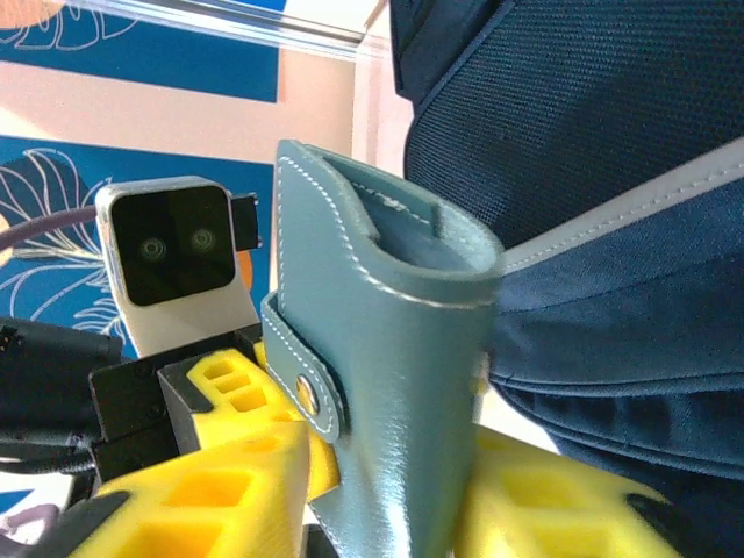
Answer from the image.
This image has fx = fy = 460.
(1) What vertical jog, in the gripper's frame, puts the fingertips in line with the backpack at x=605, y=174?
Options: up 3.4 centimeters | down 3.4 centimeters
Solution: up 3.4 centimeters
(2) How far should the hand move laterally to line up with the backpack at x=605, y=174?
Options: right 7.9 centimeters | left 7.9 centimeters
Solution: right 7.9 centimeters
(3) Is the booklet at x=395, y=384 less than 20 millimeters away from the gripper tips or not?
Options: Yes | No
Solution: No
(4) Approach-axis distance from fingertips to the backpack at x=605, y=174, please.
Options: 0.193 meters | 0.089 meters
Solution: 0.089 meters
